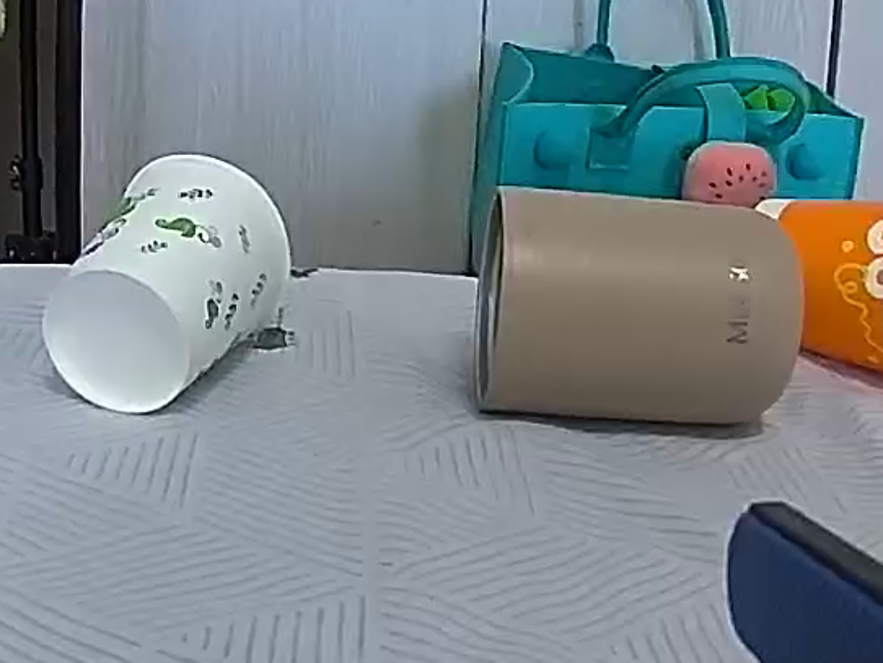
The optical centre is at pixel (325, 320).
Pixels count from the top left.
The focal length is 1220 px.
How many cm is the beige MINISO cup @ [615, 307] from the camera along each axis? The axes are x right, y down, z forward; give signed x, y, z.
=> [9.1, 2.3, 37.5]
